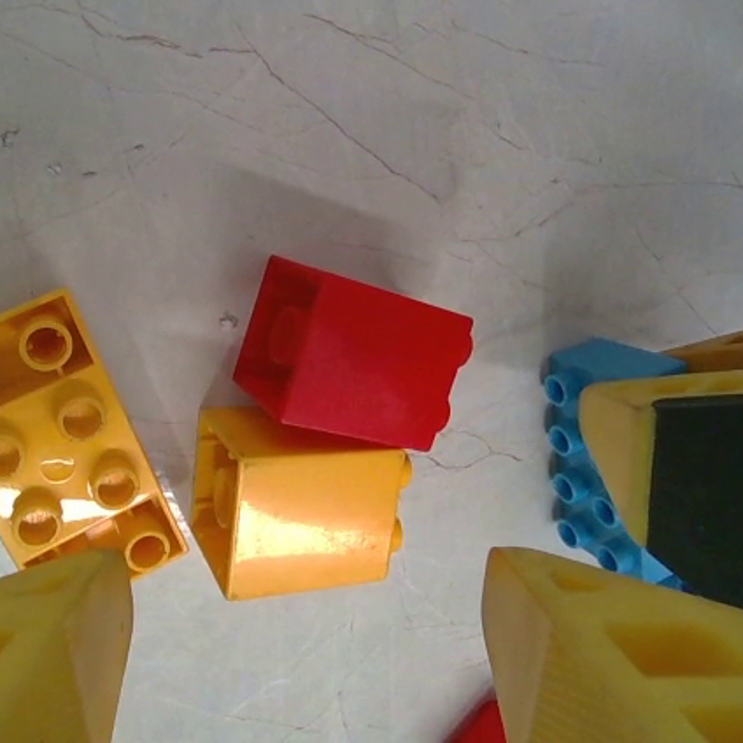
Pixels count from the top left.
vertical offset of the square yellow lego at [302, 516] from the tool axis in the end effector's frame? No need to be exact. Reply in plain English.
The gripper should go 3 cm down.

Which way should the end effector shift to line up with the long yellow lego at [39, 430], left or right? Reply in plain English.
Left for the long yellow lego at [39, 430].

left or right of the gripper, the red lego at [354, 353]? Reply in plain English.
Right!

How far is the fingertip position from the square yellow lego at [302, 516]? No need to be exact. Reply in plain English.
About 5 cm.

